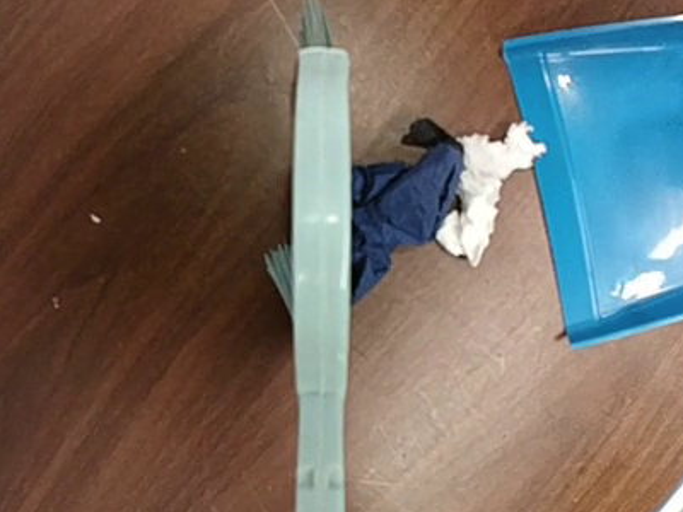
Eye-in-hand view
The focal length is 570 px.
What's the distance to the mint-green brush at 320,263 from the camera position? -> 0.096 m
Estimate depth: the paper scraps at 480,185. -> 0.216 m
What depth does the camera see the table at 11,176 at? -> 0.211 m
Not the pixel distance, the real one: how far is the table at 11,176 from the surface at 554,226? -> 0.225 m
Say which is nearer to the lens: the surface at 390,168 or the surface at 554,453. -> the surface at 390,168
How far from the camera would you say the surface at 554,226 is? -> 0.224 m
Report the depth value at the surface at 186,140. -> 0.214 m
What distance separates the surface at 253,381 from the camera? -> 0.223 m
